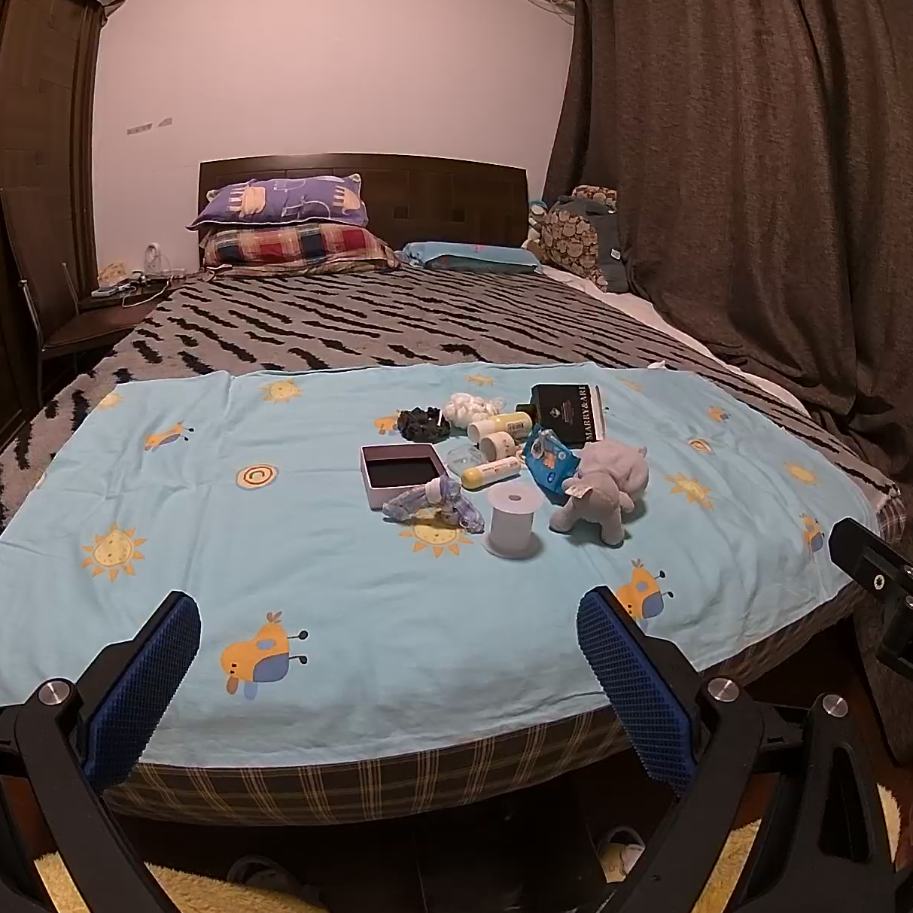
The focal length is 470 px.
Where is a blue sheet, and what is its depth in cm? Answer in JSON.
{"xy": [355, 635], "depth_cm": 29.9}
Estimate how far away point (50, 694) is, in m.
0.060
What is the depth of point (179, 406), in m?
0.590
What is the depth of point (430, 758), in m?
0.263
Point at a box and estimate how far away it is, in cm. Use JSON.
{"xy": [393, 469], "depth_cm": 45.2}
